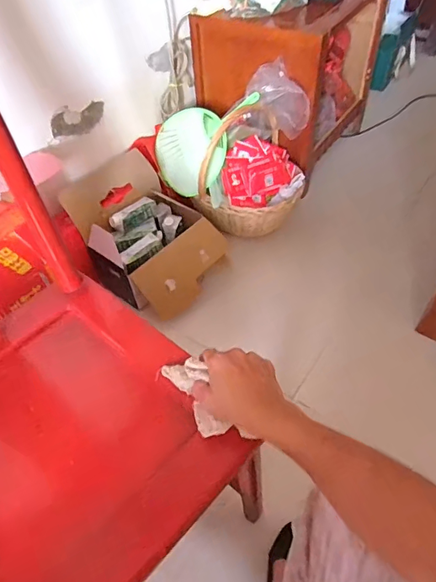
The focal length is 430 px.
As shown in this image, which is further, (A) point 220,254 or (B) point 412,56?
(B) point 412,56

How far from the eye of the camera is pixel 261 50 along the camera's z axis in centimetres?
121.2

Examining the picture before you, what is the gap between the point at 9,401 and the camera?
2.248ft

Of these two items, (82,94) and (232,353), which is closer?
(232,353)

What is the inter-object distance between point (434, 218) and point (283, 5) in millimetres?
787

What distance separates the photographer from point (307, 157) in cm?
136.2

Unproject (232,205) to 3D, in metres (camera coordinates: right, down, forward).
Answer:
(0.040, -0.244, 1.232)

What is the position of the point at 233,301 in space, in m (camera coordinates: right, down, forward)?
(0.045, 0.030, 1.279)

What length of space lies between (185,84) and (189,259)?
618 millimetres

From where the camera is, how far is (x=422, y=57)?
6.923 feet

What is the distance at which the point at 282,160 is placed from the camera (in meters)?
1.292

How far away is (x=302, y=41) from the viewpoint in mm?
1138

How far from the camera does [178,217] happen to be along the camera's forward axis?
1.237 metres

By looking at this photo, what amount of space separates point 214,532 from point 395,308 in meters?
0.785

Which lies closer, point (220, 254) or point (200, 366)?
point (200, 366)

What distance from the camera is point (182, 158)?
4.293 ft

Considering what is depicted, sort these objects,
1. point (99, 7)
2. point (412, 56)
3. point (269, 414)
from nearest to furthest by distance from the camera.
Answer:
point (269, 414) < point (99, 7) < point (412, 56)

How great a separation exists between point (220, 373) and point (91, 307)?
0.996 ft

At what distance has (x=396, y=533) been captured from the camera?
0.333m

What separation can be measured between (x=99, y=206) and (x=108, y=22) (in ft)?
1.481

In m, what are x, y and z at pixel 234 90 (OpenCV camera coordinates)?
(0.050, -0.614, 1.331)

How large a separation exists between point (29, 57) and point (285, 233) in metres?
0.833

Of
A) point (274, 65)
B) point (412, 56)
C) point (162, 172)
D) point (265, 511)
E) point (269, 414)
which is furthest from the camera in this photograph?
point (412, 56)
